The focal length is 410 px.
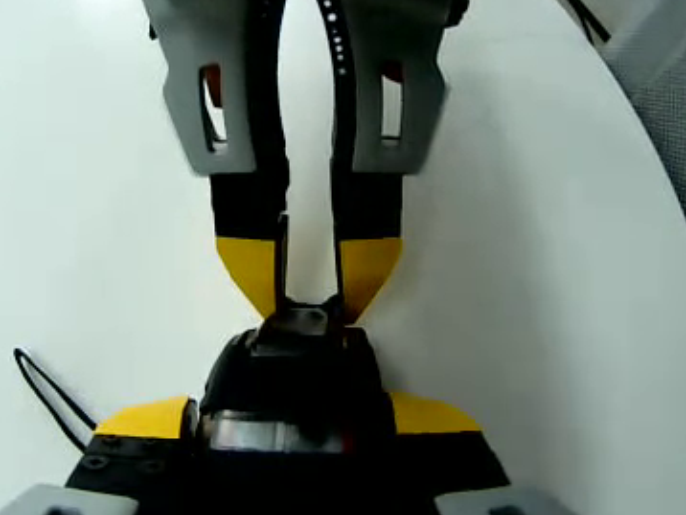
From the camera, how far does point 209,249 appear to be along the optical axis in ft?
0.616

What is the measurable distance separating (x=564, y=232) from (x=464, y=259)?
62 mm

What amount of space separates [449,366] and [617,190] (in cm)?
15.5

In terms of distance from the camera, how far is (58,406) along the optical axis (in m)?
0.150

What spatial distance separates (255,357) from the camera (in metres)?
0.099

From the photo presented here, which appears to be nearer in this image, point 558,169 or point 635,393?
point 635,393

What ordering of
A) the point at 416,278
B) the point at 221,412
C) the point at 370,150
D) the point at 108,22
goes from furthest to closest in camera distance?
1. the point at 108,22
2. the point at 416,278
3. the point at 370,150
4. the point at 221,412

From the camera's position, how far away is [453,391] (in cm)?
16.1

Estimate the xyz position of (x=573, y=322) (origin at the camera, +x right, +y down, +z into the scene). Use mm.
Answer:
(113, 34, 173)

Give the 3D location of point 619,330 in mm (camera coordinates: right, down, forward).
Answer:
(142, 41, 170)

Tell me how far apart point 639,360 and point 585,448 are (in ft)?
0.179

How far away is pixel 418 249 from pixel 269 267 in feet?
0.246

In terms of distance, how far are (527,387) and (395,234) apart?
96 millimetres

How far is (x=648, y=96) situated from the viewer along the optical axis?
22.3 centimetres

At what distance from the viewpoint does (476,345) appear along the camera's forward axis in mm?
170

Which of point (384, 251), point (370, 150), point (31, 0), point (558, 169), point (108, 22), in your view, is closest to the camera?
point (370, 150)

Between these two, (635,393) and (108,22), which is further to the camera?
(108,22)

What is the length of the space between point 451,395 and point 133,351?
14.2 centimetres

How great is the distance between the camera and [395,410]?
3.98 inches

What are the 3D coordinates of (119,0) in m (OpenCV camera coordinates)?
(-0.223, -0.255, 0.301)

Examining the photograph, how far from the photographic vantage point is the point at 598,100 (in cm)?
23.8

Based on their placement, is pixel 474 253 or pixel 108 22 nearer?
pixel 474 253

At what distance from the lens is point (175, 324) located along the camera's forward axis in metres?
0.171
